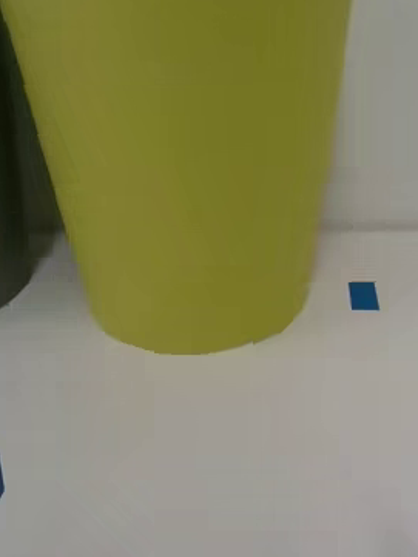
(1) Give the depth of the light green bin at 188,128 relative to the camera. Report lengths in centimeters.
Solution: The estimated depth of the light green bin at 188,128 from the camera is 28.7 cm.
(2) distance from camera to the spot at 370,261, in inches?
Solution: The distance between the lens and the spot at 370,261 is 18.2 in.
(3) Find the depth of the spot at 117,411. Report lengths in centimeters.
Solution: From the lens, the spot at 117,411 is about 32.7 cm away.
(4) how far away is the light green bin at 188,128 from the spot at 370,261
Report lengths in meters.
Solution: A straight line from the spot at 370,261 to the light green bin at 188,128 would be 0.228 m long.
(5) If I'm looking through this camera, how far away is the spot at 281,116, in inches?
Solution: Along the camera's viewing axis, the spot at 281,116 is 11.7 in out.
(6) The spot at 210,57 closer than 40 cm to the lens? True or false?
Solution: true
